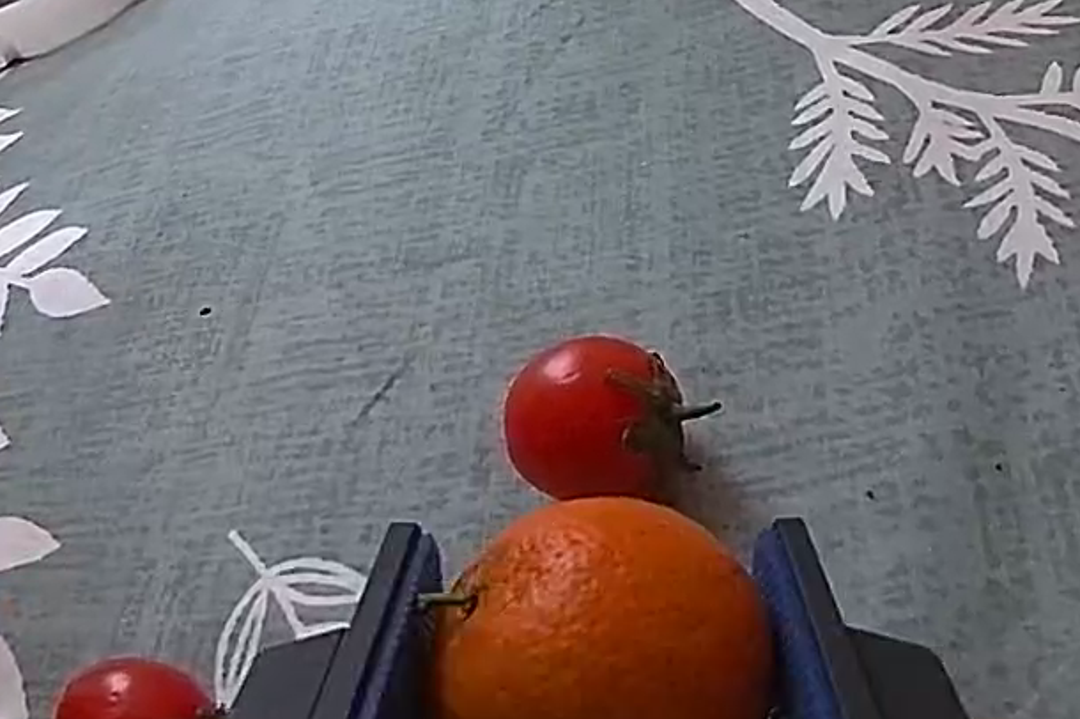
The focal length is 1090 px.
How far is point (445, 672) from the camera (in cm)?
9.8
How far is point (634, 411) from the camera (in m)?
0.163
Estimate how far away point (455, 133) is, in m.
0.268
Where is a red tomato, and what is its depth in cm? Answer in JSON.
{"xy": [601, 413], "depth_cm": 16.2}
